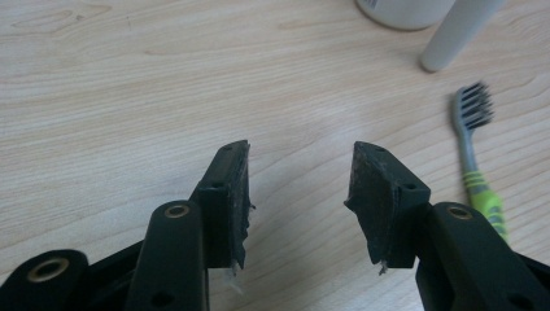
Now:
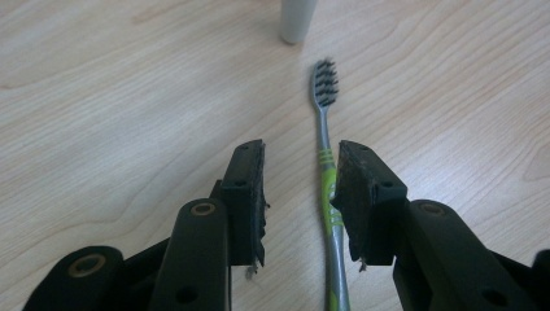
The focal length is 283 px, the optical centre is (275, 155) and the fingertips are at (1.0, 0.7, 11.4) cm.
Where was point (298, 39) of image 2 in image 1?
[439, 68]
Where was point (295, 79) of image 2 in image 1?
[432, 102]
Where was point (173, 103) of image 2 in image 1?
[305, 97]
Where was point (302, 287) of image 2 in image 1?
out of view
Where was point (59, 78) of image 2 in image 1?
[199, 55]
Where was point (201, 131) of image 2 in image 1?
[333, 128]
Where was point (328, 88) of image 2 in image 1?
[483, 108]
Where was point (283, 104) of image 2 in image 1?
[420, 121]
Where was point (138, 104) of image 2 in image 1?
[270, 90]
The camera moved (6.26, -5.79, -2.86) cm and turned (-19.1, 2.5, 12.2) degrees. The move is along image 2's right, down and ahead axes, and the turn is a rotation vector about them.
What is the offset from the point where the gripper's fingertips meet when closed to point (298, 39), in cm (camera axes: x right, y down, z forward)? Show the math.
Match in image 1: (439, 68)
Lens distortion: small
Corrected for the turn = (439, 68) rotated by (19.1, -2.5, -12.2) degrees = (418, -88)
Shift in y = -88 − 39 = -127 px
Pixels from centre = -88 − 155 = -243 px
Depth = (focal length × move down − pixels from centre × move ahead) / shift = (283 × (-5.79) − (-243) × (-2.86)) / (-127) = (-1638.57 − 694.98) / (-127) = -2333.55 / (-127) = 18.4 cm
Right of the camera = (x − centre x) × depth / focal length = (298 − 275) × 18.4 / 283 = 1.5 cm
Down from the camera = (y − centre y) × depth / focal length = (39 − 155) × 18.4 / 283 = -7.5 cm
From the fingertips = (right, down, depth) − fingertips = (1.5, -7.5, 18.4) − (1.0, 0.7, 11.4) = (0.5, -8.2, 7.0) cm
Between the fingers? no
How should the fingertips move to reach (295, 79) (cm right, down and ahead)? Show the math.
Match in image 1: (432, 102)
Lens distortion: small
Corrected for the turn = (432, 102) rotated by (19.1, -2.5, -12.2) degrees = (411, -40)
Shift in y = -40 − 79 = -119 px
Pixels from centre = -40 − 155 = -195 px
Depth = (focal length × move down − pixels from centre × move ahead) / shift = (283 × (-5.79) − (-195) × (-2.86)) / (-119) = (-1638.57 − 557.7) / (-119) = -2196.27 / (-119) = 18.5 cm
Right of the camera = (x − centre x) × depth / focal length = (295 − 275) × 18.5 / 283 = 1.3 cm
Down from the camera = (y − centre y) × depth / focal length = (79 − 155) × 18.5 / 283 = -5.0 cm
From the fingertips = (right, down, depth) − fingertips = (1.3, -5.0, 18.5) − (1.0, 0.7, 11.4) = (0.3, -5.7, 7.1) cm
Between the fingers? no
